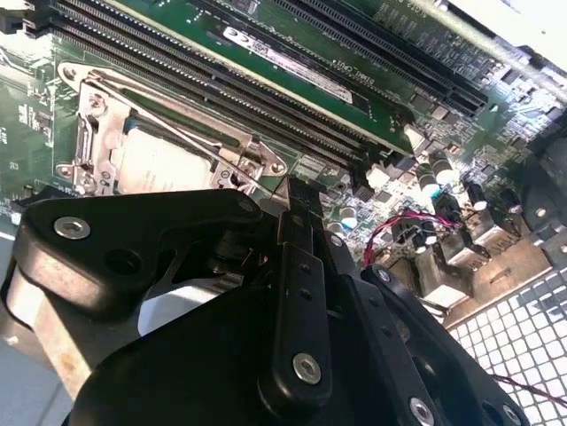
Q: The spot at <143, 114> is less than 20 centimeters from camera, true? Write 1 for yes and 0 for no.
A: 1
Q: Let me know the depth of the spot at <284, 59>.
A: 11.7 centimeters
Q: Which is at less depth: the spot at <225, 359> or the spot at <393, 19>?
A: The spot at <225, 359>
